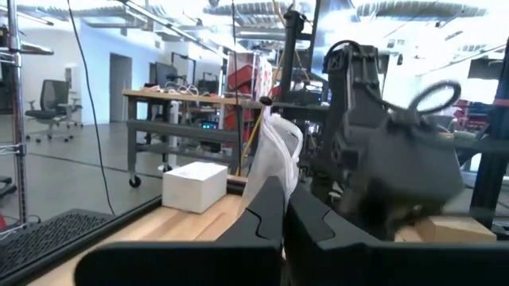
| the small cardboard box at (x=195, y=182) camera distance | 58 cm. |
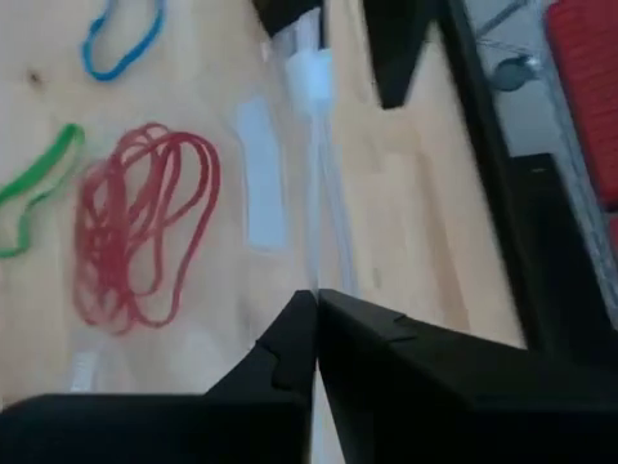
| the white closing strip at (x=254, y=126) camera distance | 27 cm. |
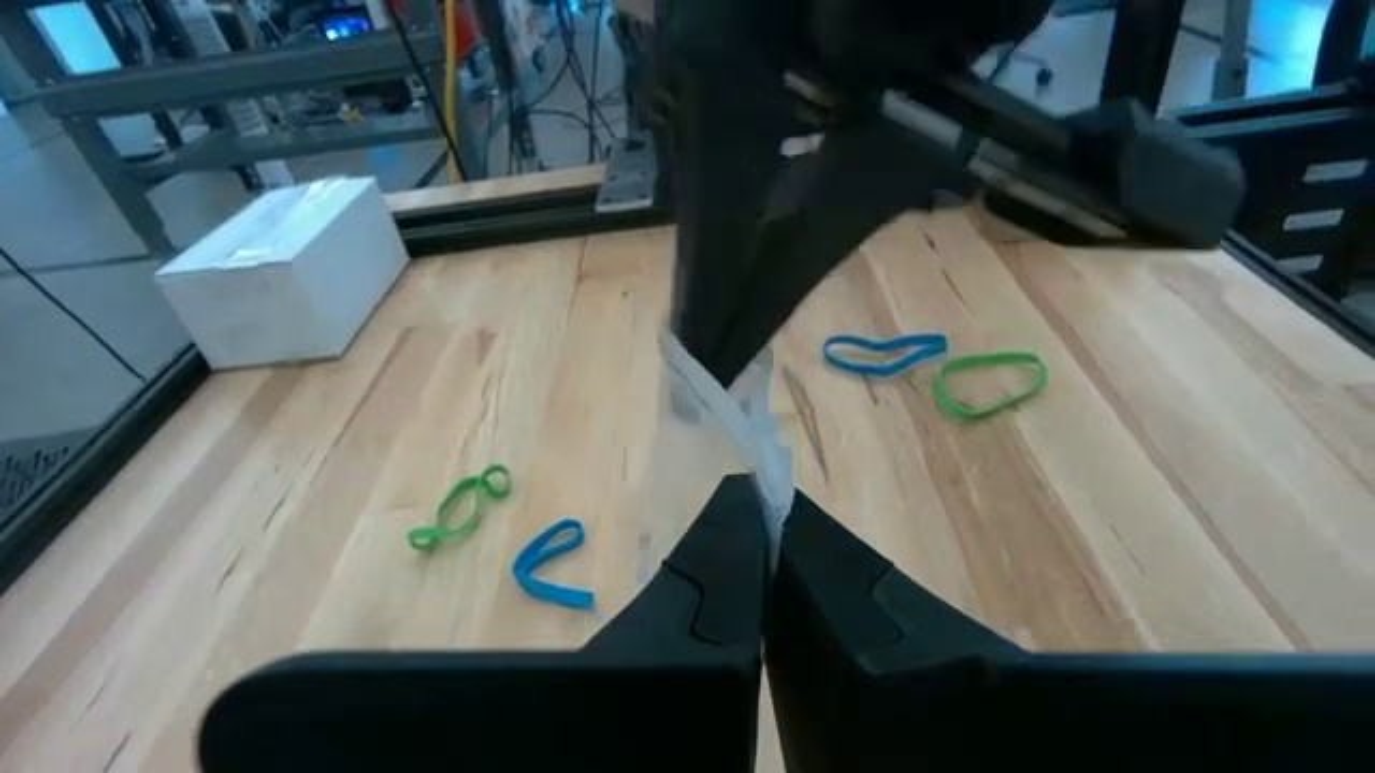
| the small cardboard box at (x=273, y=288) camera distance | 47 cm. |
